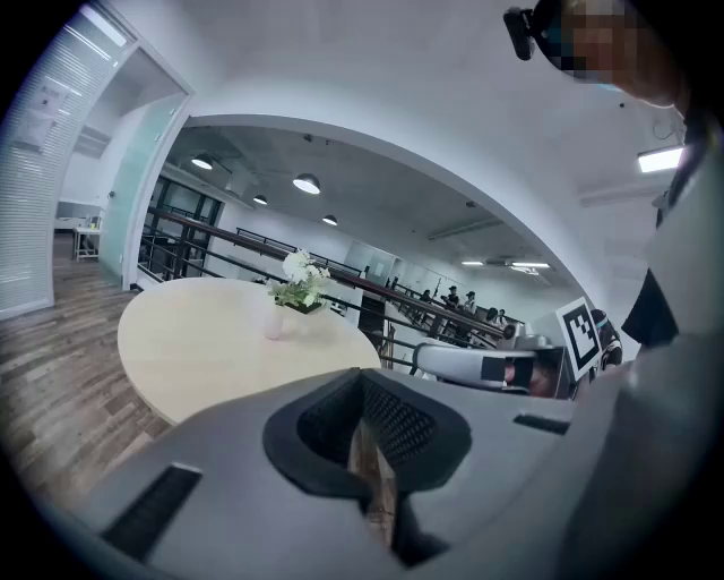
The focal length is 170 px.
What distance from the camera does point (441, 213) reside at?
13.435 feet

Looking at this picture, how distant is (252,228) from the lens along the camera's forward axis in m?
5.292

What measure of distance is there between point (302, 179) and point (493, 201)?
9.091 ft

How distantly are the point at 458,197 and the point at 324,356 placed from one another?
4091 millimetres

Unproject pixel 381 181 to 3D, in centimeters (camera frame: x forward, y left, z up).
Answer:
(368.5, -48.2, 255.5)

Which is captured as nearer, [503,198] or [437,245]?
[503,198]

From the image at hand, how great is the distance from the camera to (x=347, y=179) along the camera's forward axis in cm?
398.7

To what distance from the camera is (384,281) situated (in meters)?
5.676

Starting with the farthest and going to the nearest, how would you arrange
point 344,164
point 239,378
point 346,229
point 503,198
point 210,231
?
point 346,229 → point 344,164 → point 503,198 → point 210,231 → point 239,378

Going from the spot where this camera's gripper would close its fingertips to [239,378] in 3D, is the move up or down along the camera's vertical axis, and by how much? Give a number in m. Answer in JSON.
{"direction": "down", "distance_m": 0.161}

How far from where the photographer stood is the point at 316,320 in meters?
0.857

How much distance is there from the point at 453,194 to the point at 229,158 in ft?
17.875

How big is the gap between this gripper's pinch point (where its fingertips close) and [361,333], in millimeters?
819

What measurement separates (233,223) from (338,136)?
19.498 ft

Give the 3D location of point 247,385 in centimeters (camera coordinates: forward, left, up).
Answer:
(31.8, 26.3, -22.4)

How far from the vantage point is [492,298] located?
5.136m

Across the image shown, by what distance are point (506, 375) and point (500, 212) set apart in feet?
6.980

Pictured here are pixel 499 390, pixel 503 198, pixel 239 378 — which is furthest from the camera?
pixel 503 198

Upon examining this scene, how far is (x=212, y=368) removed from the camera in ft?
1.008

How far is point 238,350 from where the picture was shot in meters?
0.411

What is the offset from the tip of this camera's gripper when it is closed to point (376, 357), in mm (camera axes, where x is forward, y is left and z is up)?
(594, -55, -244)

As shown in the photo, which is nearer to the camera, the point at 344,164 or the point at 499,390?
the point at 499,390

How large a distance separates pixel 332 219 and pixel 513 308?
22.039 feet

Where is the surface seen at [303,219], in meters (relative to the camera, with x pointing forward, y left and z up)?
(5.477, 1.992, 2.387)

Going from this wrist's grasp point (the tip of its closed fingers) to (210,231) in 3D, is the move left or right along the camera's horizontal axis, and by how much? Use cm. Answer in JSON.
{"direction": "left", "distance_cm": 131.1}

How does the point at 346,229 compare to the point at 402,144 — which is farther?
the point at 346,229

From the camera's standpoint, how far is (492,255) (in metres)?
5.043
